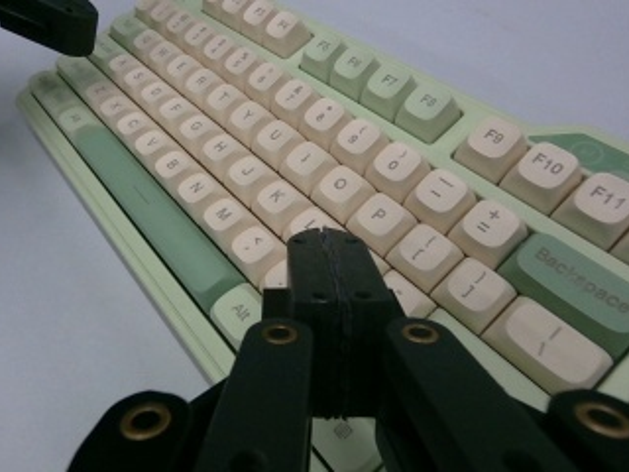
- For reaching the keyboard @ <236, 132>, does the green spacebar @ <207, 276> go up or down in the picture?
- up
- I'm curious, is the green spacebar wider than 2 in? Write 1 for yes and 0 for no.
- 0
